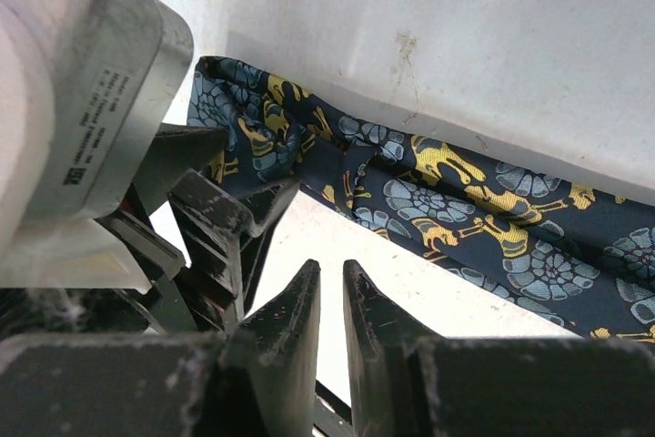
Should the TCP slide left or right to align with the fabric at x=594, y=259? Right.
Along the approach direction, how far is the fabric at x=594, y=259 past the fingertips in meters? Around 0.011 meters.
